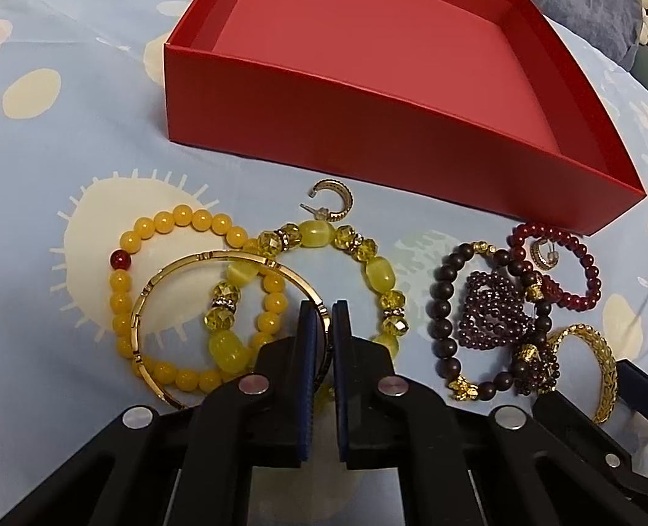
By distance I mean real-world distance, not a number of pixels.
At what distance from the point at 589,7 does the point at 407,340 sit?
4.048 ft

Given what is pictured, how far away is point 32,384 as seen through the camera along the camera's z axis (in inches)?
3.61

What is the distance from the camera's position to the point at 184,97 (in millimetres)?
116

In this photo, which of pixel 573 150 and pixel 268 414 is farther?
pixel 573 150

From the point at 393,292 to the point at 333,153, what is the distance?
5.8 centimetres

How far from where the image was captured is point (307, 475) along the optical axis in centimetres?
10.9

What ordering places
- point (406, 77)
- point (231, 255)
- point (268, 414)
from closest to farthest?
point (268, 414)
point (231, 255)
point (406, 77)

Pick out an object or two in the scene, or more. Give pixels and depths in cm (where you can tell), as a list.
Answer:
- chunky yellow-green bracelet [375, 272]
- thin gold bangle [199, 259]
- empty red box [384, 120]: 12.3 cm
- yellow bead bracelet [176, 217]

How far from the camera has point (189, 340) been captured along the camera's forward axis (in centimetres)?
11.6

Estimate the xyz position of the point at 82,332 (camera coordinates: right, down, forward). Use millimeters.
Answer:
(-78, 25, 105)

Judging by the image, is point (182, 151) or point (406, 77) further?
point (406, 77)

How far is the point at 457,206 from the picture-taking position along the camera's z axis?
171 millimetres

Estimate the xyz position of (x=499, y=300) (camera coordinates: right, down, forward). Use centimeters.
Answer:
(7.6, 1.8, 15.2)

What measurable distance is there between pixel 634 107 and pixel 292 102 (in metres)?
0.527

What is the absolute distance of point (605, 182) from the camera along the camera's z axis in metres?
0.142

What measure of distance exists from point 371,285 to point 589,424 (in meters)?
0.106

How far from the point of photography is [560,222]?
17.8 cm

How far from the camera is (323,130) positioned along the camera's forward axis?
130mm
